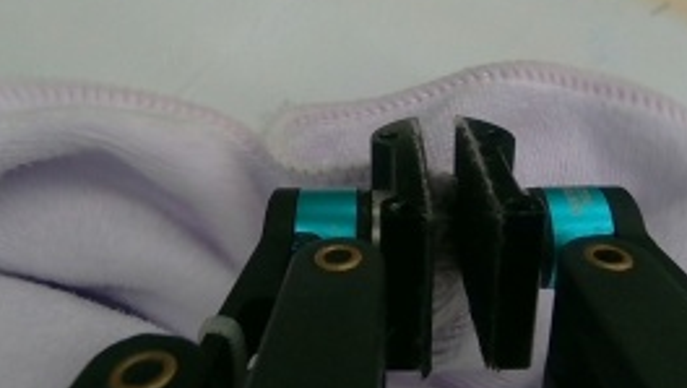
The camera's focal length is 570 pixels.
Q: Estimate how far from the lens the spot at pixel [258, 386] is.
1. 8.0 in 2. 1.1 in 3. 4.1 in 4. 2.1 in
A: 4. 2.1 in
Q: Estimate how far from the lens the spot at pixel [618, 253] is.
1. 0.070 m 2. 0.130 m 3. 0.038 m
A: 1. 0.070 m
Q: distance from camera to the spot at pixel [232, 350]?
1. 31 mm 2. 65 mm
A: 2. 65 mm
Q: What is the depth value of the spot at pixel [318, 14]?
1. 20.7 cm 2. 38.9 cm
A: 1. 20.7 cm
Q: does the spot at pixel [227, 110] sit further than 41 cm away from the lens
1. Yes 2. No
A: 2. No
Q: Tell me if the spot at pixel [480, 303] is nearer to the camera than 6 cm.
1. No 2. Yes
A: 1. No
